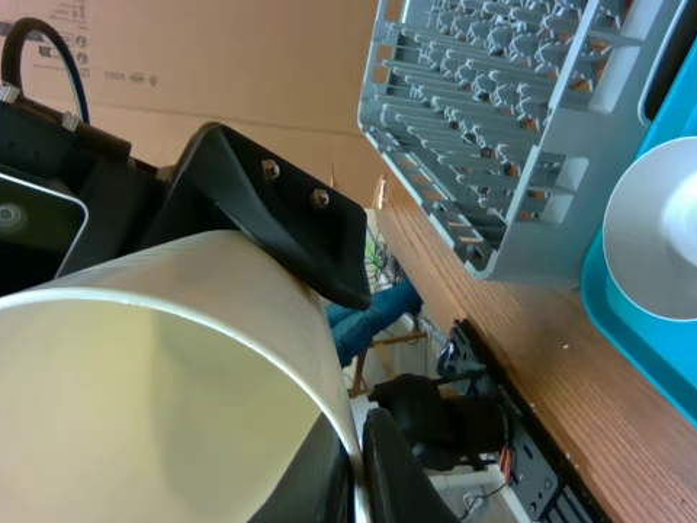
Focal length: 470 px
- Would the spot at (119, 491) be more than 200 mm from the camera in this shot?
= no
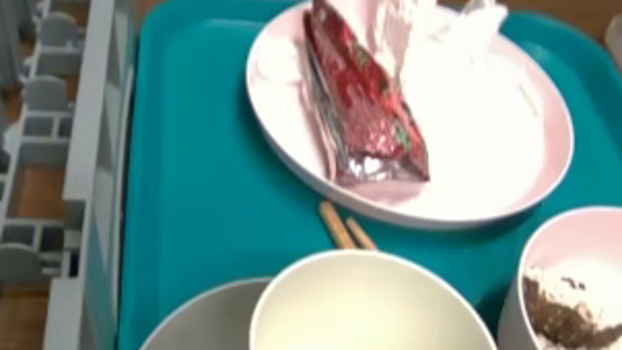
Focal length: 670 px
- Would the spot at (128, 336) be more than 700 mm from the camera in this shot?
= no
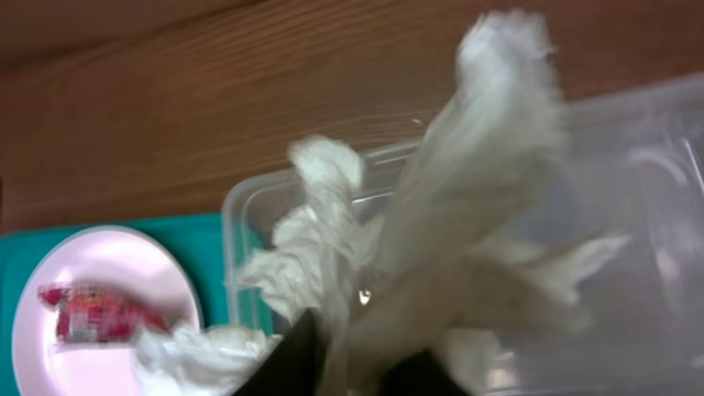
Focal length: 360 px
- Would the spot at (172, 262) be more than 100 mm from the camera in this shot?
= yes
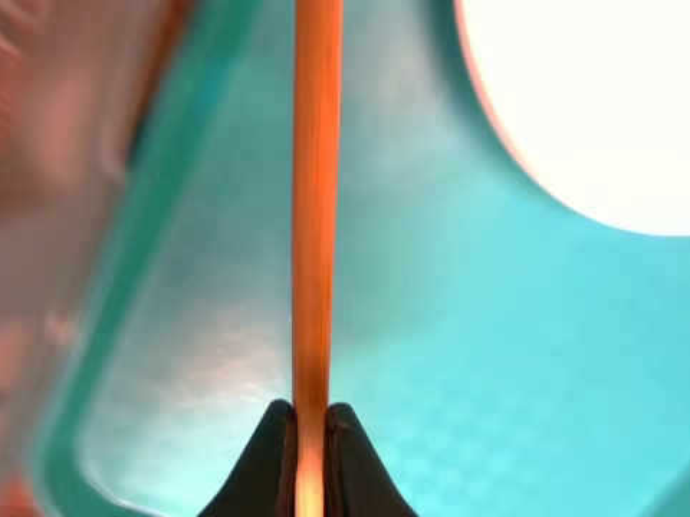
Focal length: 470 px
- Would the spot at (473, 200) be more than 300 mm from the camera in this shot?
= no
